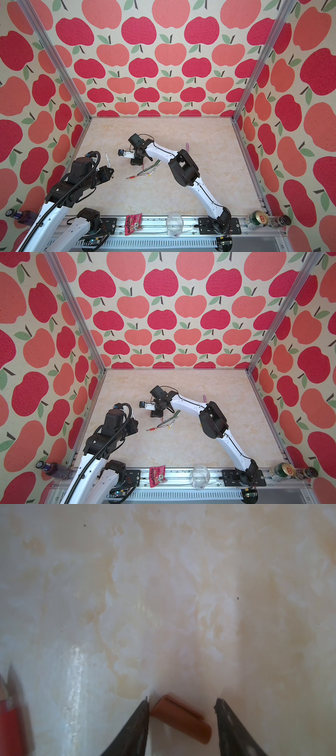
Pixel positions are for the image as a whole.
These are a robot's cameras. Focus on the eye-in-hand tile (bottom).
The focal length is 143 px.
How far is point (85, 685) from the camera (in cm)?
9.7
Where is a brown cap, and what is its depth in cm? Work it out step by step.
Pixel: (180, 722)
Endpoints: (156, 702), (211, 731)
Apparent span = sqrt((211 - 156)^2 + (731 - 702)^2) = 62 px
Physical span ≈ 4.3 cm
Depth = focal length * physical span / apparent span = 143 * 4.3 / 62 = 9.9 cm
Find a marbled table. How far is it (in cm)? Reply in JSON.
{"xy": [174, 592], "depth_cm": 10.8}
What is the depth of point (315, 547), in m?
0.126
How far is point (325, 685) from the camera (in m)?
0.117
